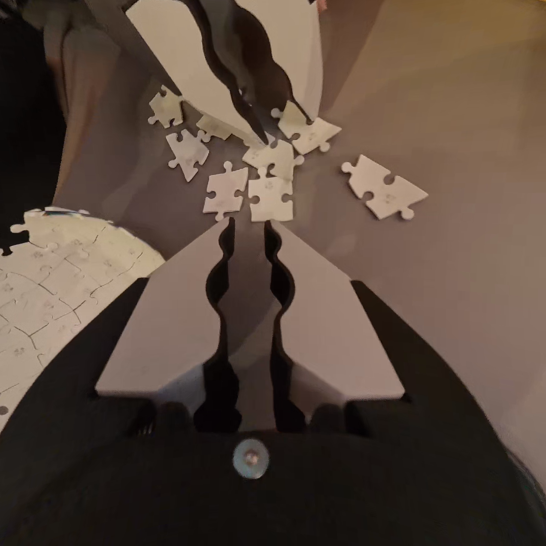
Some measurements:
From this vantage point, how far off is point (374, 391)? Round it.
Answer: 7 centimeters
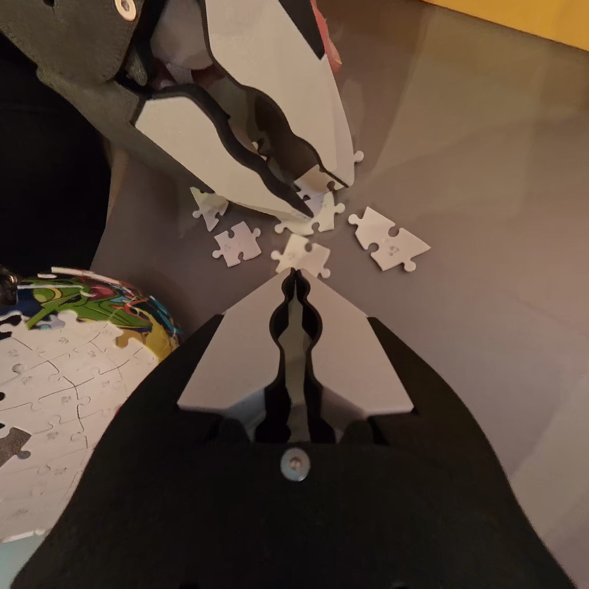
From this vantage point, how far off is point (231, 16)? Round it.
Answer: 8 centimeters
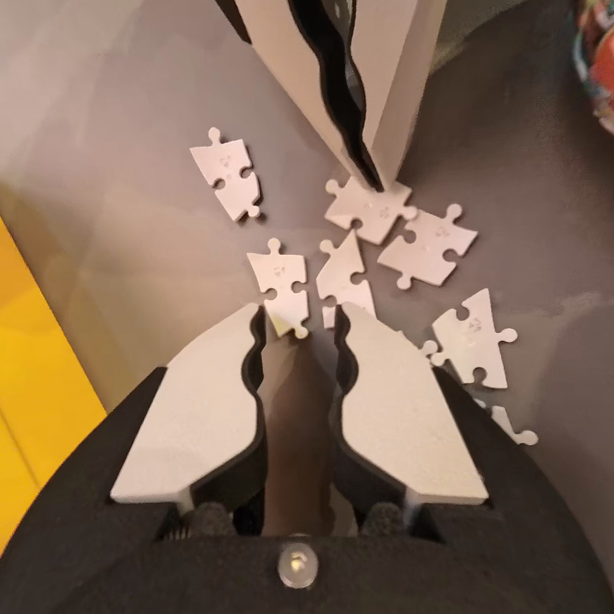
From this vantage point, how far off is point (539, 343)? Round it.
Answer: 14 centimeters
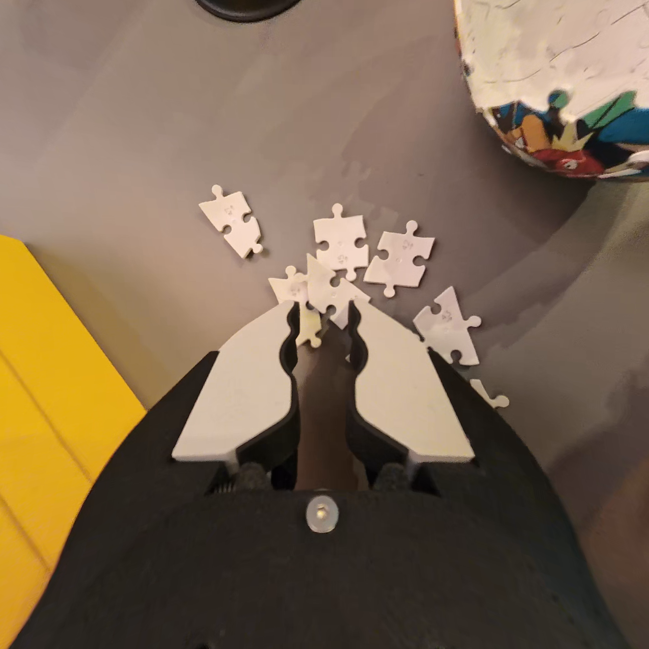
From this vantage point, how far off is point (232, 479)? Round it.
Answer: 6 centimeters
